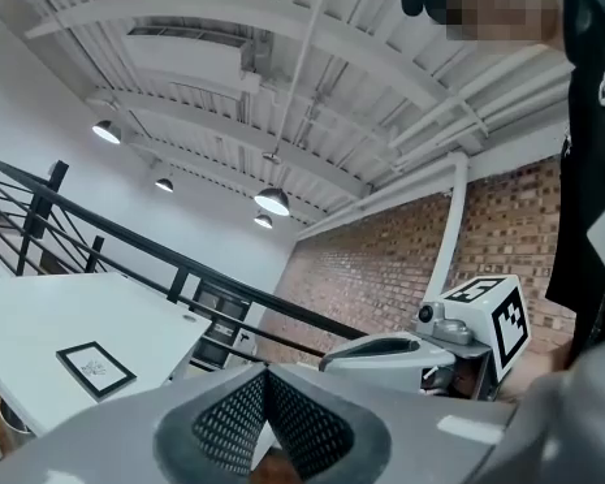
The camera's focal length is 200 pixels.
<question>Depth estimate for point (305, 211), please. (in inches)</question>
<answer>174.3 in</answer>
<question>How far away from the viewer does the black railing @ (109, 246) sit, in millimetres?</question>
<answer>2831 mm</answer>
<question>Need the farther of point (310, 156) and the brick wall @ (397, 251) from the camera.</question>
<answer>Point (310, 156)</answer>
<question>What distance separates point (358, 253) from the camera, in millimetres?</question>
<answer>2504 mm</answer>
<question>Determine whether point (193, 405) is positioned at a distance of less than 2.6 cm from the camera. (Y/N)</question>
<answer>N</answer>
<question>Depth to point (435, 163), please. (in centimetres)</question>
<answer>171.6 cm</answer>
